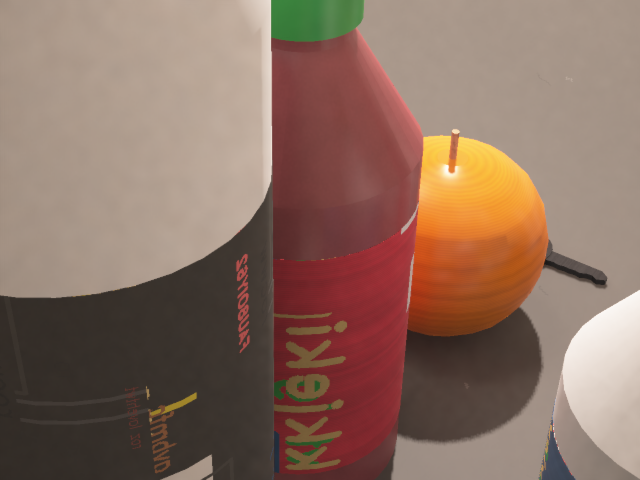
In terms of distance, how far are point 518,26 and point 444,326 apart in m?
0.262

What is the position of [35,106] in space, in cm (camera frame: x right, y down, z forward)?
(-4.2, -1.9, 16.6)

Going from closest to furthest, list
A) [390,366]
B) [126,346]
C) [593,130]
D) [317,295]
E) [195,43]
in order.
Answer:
[195,43], [126,346], [317,295], [390,366], [593,130]

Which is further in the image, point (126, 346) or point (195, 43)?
point (126, 346)

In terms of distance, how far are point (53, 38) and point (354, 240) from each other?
0.132 meters

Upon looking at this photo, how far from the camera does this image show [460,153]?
1.236 feet

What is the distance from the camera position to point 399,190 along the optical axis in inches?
11.19

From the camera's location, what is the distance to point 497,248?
1.191 ft

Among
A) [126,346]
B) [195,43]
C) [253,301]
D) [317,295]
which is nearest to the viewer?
[195,43]

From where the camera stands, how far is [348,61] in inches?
10.76

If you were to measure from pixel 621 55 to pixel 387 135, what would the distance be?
0.323 metres

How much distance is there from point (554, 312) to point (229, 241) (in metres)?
0.238

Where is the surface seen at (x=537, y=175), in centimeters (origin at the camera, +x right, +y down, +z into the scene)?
(9.3, -2.7, 48.3)

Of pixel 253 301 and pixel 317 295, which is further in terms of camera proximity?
pixel 317 295

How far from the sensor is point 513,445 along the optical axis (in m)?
0.363

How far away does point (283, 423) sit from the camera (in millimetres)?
320

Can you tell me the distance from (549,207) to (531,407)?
115 mm

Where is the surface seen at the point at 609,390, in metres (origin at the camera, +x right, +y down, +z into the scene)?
(0.059, 0.031, 0.232)

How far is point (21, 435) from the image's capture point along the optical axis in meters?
0.209

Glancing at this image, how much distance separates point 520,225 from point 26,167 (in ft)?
0.735

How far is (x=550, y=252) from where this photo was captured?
0.436 m

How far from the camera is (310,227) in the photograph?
0.277m
